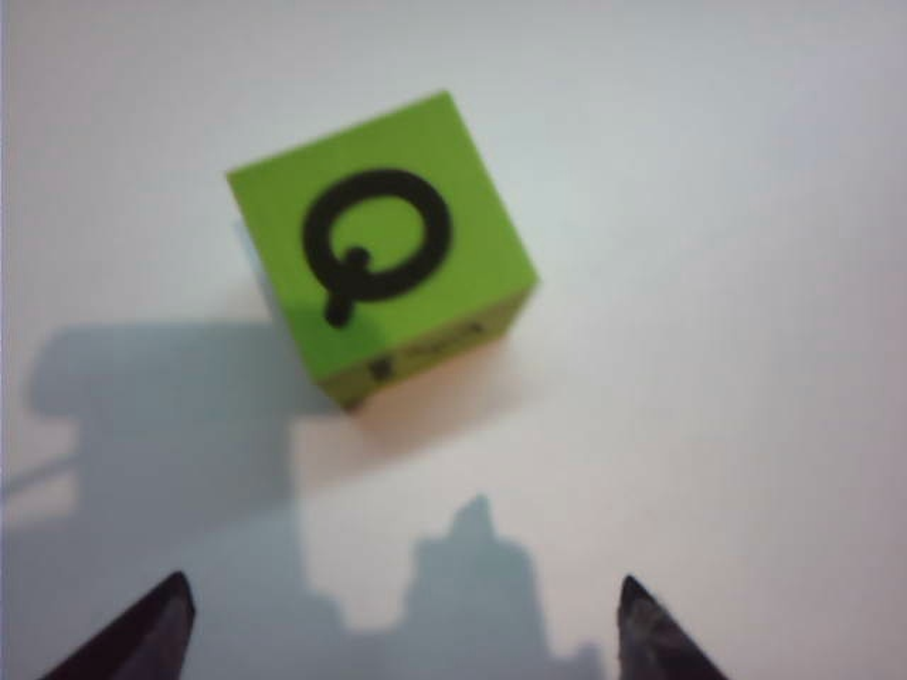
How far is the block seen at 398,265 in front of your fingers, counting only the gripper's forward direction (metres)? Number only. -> 0.060
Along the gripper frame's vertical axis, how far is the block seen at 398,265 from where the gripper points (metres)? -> up 0.028
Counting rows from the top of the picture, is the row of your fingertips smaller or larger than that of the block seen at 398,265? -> larger
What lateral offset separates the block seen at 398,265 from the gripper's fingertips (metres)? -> left 0.005
